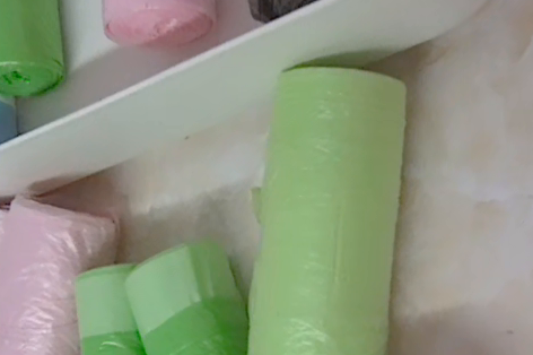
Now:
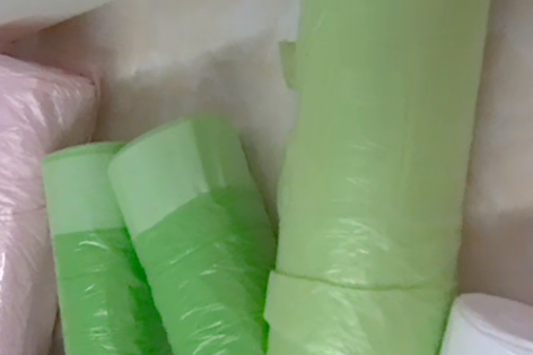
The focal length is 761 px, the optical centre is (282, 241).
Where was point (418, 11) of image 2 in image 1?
[344, 168]
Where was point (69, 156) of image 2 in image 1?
[95, 275]
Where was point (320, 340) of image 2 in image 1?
out of view
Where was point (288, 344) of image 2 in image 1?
out of view
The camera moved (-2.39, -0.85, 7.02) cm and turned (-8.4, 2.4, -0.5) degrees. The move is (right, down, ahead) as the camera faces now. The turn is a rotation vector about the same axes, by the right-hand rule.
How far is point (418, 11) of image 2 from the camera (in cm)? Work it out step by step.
Same point in image 1: (344, 168)
Lens distortion: small, but non-square pixels can throw off triangulation
Depth by eye ≈ 19.5 cm
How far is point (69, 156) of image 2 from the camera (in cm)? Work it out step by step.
Same point in image 1: (95, 275)
Lens distortion: small, but non-square pixels can throw off triangulation
Depth by eye ≈ 27.2 cm
